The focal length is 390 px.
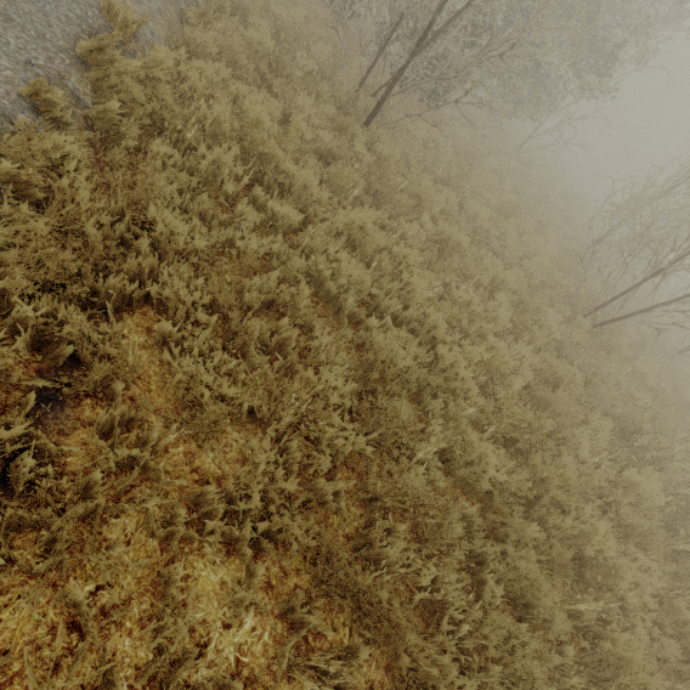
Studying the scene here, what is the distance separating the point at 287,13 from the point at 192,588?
1255 centimetres

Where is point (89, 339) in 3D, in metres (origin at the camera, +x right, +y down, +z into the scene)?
(-1.83, -0.04, 2.73)

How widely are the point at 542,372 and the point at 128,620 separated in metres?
6.86

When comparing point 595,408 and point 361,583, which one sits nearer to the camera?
point 361,583

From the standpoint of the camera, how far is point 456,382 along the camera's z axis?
5207 mm

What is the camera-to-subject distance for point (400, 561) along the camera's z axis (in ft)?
10.1

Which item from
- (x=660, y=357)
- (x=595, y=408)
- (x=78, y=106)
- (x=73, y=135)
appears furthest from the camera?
(x=660, y=357)

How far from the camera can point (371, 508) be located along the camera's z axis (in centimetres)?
364

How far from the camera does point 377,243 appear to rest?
19.3ft

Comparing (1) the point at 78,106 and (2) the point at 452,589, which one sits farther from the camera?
(1) the point at 78,106

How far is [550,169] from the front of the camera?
82.8 ft

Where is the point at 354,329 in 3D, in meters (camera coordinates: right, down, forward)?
(0.11, -0.19, 5.07)

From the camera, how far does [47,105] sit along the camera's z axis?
3.43 metres

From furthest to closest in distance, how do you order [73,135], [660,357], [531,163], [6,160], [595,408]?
[531,163] > [660,357] > [595,408] > [73,135] > [6,160]

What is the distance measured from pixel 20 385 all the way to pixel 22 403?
27 centimetres

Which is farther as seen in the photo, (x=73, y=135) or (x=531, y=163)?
(x=531, y=163)

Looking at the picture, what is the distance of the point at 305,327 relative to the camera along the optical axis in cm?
446

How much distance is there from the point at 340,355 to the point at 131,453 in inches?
91.9

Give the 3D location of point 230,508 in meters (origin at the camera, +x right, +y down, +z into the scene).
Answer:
(-0.82, 1.16, 2.72)

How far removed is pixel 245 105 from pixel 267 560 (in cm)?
569

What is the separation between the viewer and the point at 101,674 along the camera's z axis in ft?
6.23

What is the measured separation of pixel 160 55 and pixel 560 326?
8.64m
